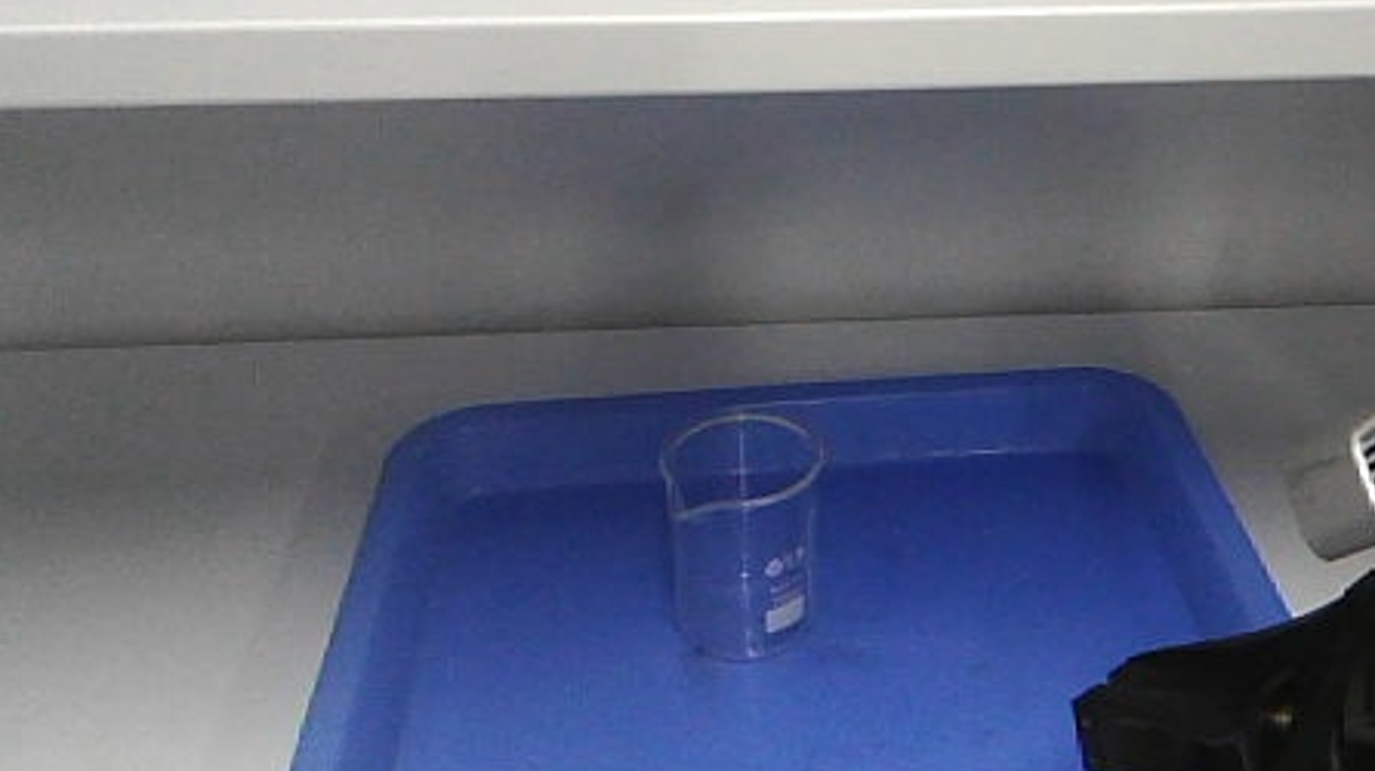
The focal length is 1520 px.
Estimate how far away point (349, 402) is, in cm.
71.8
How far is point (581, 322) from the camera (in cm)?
77.8
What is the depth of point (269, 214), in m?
0.748
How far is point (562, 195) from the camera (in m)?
0.752
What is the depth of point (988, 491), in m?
0.647
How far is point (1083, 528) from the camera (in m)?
0.627
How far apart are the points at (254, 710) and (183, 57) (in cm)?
29.2
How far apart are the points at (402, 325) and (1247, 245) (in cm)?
43.8
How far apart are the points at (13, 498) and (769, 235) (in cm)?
35.4
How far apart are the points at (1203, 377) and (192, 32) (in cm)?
50.6
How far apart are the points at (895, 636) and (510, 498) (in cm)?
18.2
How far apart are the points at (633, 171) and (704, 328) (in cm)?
9.1
